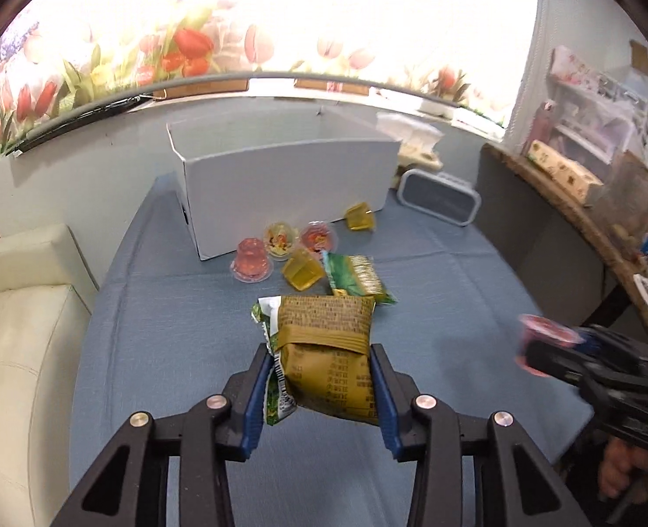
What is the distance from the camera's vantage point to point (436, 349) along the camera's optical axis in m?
0.237

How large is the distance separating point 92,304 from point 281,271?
799 millimetres

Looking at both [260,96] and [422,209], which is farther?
[260,96]

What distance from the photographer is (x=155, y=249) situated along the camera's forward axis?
0.286 metres

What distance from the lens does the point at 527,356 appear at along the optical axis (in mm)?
116

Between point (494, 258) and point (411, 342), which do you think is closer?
point (411, 342)

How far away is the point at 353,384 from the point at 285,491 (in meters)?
0.121

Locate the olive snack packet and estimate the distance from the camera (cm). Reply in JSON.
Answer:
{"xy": [329, 350], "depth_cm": 10.0}

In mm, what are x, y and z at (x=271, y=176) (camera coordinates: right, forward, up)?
(-54, 266, 90)

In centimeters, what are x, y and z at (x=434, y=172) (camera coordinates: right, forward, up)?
(18.7, 41.1, 15.6)

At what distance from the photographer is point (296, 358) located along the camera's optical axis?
0.317 feet

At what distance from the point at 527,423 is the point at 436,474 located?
248 millimetres

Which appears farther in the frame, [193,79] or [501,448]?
[193,79]

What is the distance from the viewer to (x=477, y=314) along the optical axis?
27.8 centimetres

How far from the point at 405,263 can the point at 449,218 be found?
0.166 m

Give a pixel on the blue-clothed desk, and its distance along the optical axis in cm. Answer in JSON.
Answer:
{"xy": [173, 337], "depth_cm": 20.7}

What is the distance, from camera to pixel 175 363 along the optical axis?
0.624 feet

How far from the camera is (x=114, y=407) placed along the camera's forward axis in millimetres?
146

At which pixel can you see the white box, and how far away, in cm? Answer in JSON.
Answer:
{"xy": [282, 188], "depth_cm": 28.4}

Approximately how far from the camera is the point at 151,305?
22.7 centimetres
